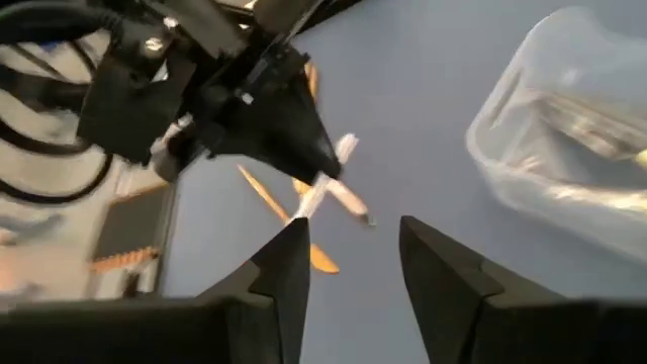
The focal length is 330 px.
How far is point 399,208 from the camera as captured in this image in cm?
32.6

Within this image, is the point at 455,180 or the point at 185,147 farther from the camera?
the point at 455,180

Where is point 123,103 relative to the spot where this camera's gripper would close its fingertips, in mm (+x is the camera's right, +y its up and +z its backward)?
(-95, 51, -29)

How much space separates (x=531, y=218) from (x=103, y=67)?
30.0 cm

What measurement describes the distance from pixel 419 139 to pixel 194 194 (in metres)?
0.338

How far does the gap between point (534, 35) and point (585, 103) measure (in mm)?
82

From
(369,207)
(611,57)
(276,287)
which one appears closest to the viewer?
(276,287)

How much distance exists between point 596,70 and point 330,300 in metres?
0.301

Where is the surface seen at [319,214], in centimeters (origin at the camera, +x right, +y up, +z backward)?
(-0.3, -3.9, -36.9)

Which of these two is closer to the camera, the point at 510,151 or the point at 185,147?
the point at 185,147

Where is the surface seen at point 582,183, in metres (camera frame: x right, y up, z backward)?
(0.207, -0.003, -0.259)

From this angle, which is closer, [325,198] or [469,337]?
[469,337]

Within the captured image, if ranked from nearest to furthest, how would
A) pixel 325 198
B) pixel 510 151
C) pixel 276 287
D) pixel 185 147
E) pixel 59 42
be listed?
pixel 276 287, pixel 59 42, pixel 185 147, pixel 510 151, pixel 325 198

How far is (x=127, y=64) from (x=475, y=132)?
21.5cm

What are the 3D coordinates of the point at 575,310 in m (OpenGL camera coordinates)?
(0.031, -0.016, -0.040)

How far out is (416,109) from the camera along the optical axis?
370mm

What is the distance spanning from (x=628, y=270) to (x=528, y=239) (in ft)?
0.198

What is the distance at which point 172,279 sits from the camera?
438mm

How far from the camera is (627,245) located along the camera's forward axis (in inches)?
8.70

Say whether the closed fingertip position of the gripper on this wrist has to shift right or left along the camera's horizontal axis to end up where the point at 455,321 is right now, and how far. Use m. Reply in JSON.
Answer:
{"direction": "right", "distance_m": 0.018}

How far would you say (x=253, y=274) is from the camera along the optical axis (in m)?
0.068

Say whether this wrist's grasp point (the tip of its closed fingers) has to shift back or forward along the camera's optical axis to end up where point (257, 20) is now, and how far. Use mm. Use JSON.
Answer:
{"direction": "forward", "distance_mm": 40}

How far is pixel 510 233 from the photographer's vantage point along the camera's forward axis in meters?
0.269

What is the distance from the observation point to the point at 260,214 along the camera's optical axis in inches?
16.25

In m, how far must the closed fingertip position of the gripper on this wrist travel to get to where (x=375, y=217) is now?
0.230

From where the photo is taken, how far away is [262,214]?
0.412 m

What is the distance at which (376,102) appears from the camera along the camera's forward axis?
403 mm
